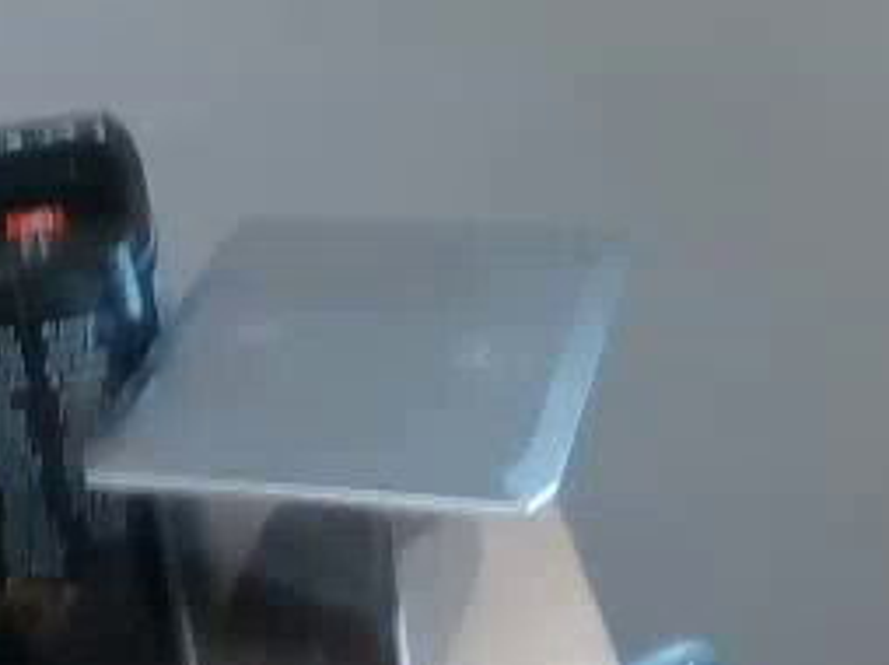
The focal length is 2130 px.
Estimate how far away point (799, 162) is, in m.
1.28
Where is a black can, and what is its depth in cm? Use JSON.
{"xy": [15, 225], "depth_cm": 67.4}
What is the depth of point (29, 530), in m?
0.67
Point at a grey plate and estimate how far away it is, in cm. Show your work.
Location: (390, 365)
Endpoints: (159, 356), (592, 372)
Apparent size = √((592 - 159)² + (372 - 356)²) = 433 px
Real size ≈ 13.6 cm
Depth = focal length · real size / apparent size = 2130 · 13.6 / 433 = 66.9 cm
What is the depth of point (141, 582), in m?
0.69
